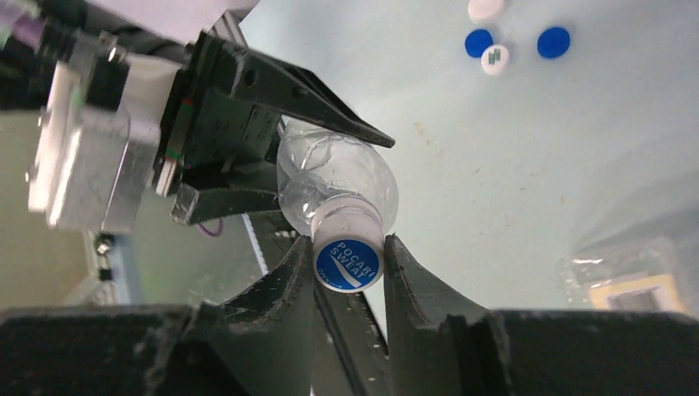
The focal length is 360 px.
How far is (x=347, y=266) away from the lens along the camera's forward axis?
0.132 meters

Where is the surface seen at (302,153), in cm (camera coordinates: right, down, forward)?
(-2.7, -2.4, 19.0)

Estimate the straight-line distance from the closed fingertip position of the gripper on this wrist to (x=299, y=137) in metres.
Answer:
0.078

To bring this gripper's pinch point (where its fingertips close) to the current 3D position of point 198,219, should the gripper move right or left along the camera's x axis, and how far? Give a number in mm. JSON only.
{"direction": "left", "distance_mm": 76}

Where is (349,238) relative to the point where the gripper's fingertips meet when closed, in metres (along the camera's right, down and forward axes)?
(0.000, -0.004, -0.021)

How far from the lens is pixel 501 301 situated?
362 mm

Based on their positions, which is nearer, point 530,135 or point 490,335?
point 490,335

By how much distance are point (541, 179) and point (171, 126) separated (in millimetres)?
340

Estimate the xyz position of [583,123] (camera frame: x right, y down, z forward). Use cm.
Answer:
(22.8, -7.4, 34.7)

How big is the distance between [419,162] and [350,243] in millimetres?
316

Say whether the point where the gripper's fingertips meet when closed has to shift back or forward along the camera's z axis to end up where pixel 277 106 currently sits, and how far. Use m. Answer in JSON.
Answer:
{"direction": "forward", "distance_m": 0.029}

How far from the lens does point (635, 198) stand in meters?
0.318

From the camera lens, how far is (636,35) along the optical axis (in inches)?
13.17

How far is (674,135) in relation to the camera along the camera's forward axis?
310 millimetres

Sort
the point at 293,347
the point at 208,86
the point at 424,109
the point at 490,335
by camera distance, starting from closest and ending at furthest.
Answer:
the point at 490,335 < the point at 293,347 < the point at 208,86 < the point at 424,109

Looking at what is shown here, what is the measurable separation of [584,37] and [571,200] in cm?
16.8

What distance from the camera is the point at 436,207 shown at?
411 mm

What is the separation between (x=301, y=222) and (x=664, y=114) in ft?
1.134

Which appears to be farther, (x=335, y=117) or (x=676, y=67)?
(x=676, y=67)

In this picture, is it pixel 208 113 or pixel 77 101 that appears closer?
pixel 77 101

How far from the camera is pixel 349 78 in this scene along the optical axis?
499mm

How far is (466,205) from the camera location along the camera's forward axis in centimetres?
39.4

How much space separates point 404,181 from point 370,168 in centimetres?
26.5

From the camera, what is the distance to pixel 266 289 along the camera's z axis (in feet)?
0.291

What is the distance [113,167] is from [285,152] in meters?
0.098

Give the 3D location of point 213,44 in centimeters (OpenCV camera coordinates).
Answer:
(-5.9, -6.5, 14.8)

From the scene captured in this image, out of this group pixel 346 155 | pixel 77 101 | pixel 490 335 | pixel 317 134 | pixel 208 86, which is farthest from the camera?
pixel 317 134
